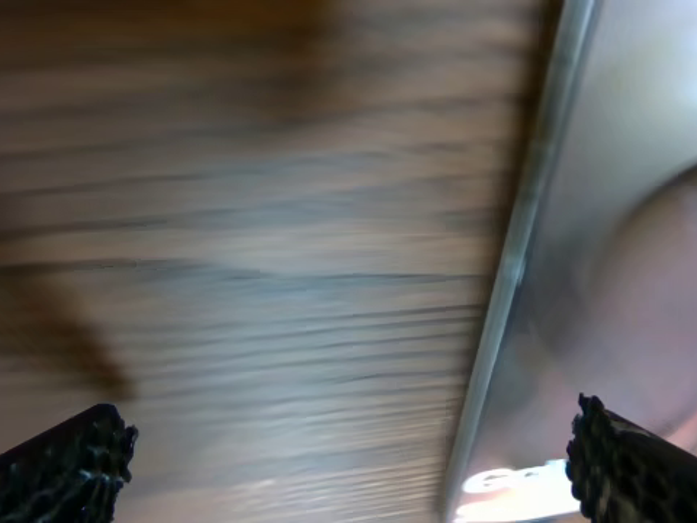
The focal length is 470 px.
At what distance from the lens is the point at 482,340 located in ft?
0.366

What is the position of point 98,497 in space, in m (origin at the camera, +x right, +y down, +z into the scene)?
(-0.046, 0.044, 0.087)

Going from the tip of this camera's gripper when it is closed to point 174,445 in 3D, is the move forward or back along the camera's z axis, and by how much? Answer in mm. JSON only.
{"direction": "forward", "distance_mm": 21}

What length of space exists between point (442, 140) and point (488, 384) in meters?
0.071

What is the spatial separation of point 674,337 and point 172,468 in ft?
0.450

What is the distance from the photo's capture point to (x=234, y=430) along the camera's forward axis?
116 mm

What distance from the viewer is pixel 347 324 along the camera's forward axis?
0.331 ft

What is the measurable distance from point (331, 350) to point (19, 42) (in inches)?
2.99

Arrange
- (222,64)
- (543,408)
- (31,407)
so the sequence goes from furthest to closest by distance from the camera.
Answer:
(543,408)
(31,407)
(222,64)

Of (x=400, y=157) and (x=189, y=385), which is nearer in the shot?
(x=400, y=157)

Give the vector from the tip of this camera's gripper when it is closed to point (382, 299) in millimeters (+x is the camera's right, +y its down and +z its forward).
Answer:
(7, -26, 3)

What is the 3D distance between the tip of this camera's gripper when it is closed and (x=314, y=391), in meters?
0.019

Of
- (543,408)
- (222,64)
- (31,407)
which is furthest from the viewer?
(543,408)

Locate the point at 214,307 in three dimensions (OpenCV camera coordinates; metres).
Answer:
(-0.026, 0.009, 0.092)

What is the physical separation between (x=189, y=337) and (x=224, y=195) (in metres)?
0.033

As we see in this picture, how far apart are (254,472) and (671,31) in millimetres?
133

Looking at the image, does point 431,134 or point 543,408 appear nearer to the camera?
point 431,134

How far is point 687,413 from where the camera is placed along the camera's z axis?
151mm

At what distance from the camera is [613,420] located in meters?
0.083

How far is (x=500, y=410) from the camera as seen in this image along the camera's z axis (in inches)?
5.15

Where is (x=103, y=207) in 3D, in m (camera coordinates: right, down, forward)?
(-0.040, -0.009, 0.077)

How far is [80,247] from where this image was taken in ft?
0.262

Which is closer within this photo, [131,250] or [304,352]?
[131,250]

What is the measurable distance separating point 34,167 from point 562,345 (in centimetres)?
11.7

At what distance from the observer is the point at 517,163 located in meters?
0.084

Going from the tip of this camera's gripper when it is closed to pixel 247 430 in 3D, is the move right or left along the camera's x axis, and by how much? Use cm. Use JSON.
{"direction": "left", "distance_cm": 2.5}

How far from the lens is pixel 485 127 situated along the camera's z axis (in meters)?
0.079
